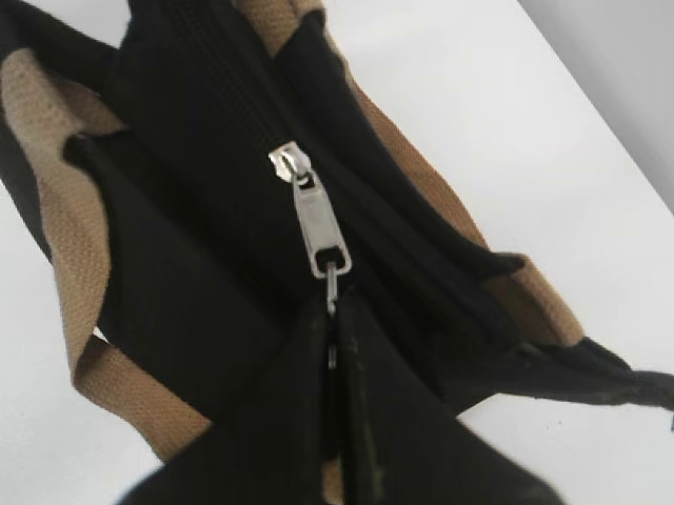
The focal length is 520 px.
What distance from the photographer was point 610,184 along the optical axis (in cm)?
34.6

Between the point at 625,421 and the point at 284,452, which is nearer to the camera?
the point at 284,452

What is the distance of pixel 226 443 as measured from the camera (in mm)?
66

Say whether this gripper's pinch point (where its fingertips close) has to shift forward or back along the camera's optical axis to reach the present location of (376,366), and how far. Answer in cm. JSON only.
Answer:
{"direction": "back", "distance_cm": 3.4}

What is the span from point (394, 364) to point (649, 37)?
34.0 cm

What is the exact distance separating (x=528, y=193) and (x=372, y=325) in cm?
26.8

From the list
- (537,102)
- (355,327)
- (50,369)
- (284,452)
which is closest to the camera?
(284,452)

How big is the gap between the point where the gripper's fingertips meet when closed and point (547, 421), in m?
0.241

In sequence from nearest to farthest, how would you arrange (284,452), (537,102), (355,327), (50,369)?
(284,452) → (355,327) → (50,369) → (537,102)

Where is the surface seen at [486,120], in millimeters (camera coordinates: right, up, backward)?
(98, 76, -348)

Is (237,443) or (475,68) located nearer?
(237,443)

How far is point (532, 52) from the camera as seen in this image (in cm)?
36.5

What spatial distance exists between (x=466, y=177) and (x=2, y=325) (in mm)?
289

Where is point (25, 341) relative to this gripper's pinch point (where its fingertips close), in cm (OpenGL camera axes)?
(-17.4, -3.5, -17.0)

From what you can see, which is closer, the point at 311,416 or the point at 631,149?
the point at 311,416

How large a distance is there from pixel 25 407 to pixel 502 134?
0.330m

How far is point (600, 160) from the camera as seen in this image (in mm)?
350

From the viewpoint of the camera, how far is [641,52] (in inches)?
13.23

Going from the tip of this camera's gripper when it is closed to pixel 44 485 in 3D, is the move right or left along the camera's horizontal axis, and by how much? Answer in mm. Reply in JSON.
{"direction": "left", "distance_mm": 155}

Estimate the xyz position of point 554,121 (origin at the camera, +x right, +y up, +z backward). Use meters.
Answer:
(0.146, 0.076, -0.353)

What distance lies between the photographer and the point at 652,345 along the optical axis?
32.4cm

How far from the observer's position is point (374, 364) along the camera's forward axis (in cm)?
8.8

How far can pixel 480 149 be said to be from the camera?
13.50 inches

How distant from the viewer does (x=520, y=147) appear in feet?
1.136

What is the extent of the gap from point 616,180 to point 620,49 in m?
0.087

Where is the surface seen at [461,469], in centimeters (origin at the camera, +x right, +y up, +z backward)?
(1.4, -2.7, -6.0)

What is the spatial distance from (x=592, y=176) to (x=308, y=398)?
1.067ft
